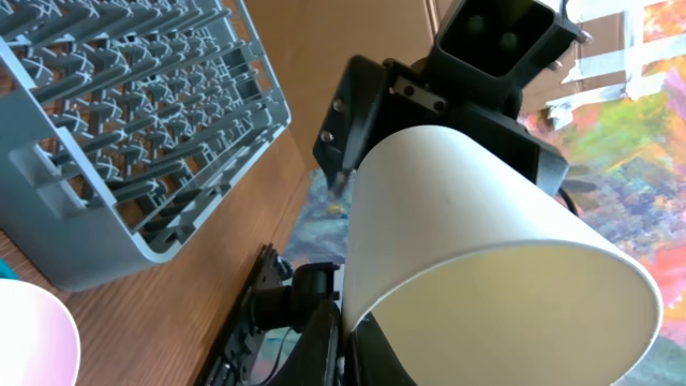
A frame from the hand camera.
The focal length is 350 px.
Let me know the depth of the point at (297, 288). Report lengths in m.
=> about 0.497 meters
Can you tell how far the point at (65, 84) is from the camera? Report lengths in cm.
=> about 34.6 centimeters
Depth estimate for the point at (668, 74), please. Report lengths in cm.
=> about 83.3 centimeters
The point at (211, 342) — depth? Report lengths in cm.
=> about 48.0 centimeters
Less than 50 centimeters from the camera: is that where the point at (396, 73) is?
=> yes
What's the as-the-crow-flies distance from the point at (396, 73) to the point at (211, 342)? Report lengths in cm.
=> about 44.6 centimeters
